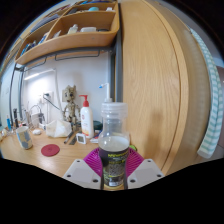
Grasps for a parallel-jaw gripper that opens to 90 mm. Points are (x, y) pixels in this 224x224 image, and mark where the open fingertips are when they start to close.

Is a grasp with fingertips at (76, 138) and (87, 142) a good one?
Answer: Yes

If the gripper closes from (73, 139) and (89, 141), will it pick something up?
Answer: Yes

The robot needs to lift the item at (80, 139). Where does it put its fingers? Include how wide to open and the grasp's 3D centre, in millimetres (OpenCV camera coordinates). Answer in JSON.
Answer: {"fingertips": [[74, 139], [89, 141]], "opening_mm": 72, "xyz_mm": [-132, 124, 342]}

